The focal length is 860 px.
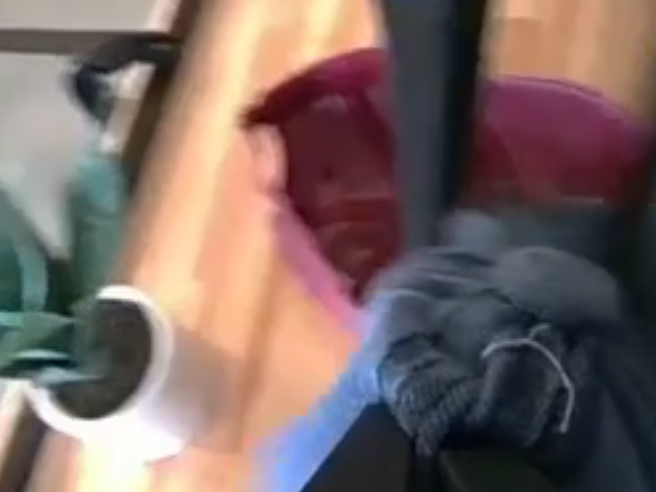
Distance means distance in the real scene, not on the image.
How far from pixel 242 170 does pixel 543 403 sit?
22.20 inches

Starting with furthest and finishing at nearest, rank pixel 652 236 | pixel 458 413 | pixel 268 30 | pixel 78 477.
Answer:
pixel 268 30 > pixel 78 477 > pixel 652 236 > pixel 458 413

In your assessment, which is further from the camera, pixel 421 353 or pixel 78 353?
pixel 78 353

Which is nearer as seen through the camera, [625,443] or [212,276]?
[625,443]

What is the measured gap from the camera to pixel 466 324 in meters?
0.107

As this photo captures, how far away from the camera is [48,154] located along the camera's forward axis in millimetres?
1903

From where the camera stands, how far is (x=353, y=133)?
607 millimetres

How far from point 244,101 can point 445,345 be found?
59.7 centimetres

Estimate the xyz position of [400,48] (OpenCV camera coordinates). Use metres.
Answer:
(0.014, -0.037, 0.166)

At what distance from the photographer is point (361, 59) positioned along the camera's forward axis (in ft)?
1.942

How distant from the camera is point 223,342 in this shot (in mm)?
588

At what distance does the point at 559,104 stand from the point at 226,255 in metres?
0.252

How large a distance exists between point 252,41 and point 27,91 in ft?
4.769

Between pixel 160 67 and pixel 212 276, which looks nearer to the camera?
pixel 212 276

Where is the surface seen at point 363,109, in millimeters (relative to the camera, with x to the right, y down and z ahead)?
(25, -94, 604)

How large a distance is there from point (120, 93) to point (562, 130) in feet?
1.197

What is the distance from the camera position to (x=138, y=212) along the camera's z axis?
0.663 meters

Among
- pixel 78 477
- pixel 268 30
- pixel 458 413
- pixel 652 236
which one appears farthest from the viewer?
pixel 268 30

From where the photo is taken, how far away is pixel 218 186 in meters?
0.652

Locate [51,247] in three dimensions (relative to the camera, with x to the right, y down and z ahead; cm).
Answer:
(-14.7, 0.1, 46.3)

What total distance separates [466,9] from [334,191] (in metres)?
0.441

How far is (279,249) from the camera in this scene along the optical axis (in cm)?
56.1

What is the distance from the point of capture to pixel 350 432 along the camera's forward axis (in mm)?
96
